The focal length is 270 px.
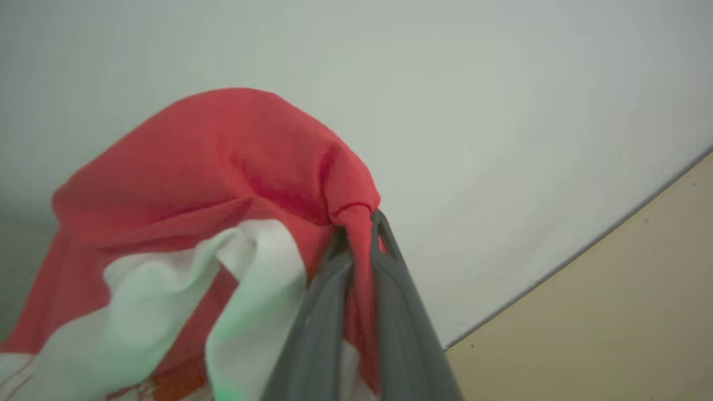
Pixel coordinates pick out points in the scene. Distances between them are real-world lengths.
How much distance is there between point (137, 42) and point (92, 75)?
7.4 cm

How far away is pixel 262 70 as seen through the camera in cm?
41.1

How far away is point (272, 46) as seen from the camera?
0.40 metres

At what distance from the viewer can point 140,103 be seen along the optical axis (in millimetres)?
372

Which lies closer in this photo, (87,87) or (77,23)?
(77,23)

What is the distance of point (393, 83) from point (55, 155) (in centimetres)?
48.0

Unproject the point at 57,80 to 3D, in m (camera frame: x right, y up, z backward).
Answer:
(-0.380, 0.168, -0.321)

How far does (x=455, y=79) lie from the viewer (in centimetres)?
32.7

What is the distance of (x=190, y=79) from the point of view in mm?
382

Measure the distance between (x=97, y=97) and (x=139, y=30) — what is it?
10.7 cm

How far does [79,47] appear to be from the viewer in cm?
31.5

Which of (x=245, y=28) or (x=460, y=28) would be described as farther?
(x=245, y=28)

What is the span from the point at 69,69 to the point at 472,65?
505mm

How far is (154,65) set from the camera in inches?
14.02

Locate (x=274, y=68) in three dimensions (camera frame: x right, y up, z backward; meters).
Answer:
(-0.125, 0.222, -0.416)

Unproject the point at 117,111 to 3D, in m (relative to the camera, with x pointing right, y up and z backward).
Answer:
(-0.335, 0.141, -0.366)

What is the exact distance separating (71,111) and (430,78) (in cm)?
47.7

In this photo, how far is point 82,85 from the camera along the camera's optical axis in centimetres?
33.5

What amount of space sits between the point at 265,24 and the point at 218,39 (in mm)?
71

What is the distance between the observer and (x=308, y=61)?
38.7cm

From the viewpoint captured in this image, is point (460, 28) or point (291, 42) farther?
point (291, 42)
